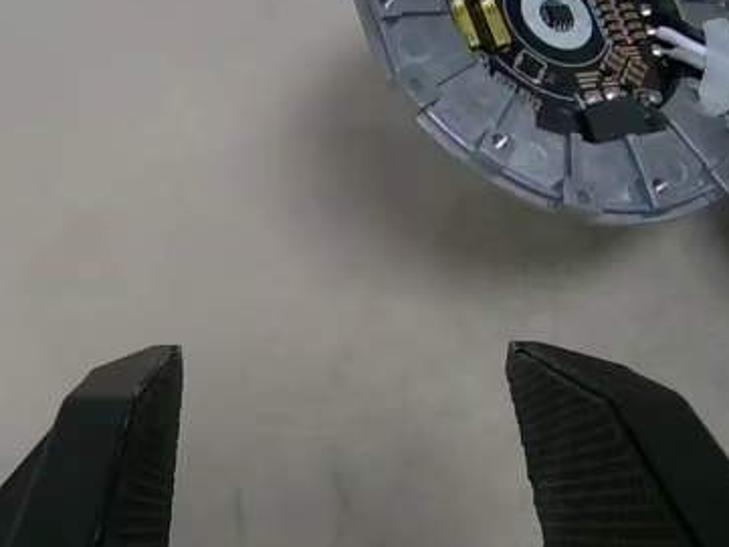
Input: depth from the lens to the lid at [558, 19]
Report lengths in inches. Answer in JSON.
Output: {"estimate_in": 6.6}
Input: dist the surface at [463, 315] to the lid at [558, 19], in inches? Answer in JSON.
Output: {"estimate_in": 2.5}
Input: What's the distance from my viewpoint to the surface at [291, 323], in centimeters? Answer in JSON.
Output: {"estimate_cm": 16.9}
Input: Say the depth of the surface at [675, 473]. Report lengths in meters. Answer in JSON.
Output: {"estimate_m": 0.071}
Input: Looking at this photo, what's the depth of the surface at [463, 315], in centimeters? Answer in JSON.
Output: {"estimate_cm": 17.5}
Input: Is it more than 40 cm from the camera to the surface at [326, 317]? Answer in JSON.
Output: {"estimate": false}
